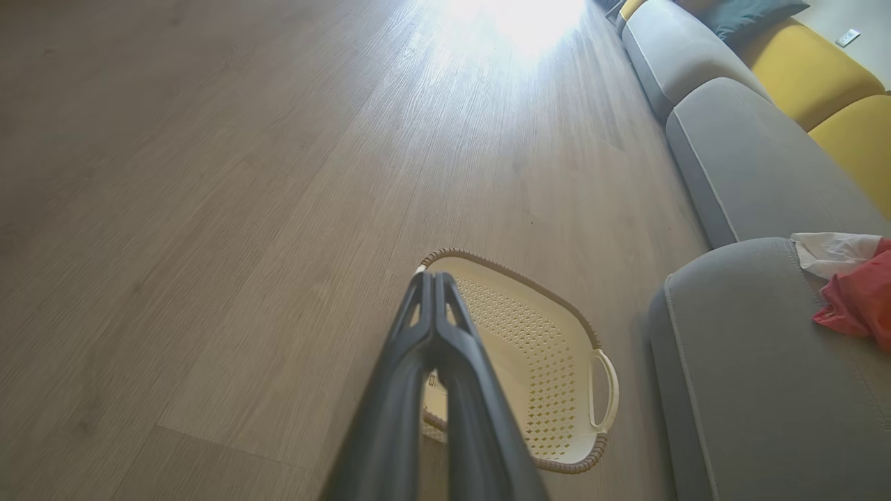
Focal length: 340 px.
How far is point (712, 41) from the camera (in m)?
1.627
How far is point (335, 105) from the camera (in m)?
0.777
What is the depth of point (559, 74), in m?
1.450
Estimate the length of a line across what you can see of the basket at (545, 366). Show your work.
Real size ≈ 28.5 cm
Opposite edges: (478, 256), (600, 456)
Size in pixels = √((600 − 478)² + (456 − 256)²) = 234 px
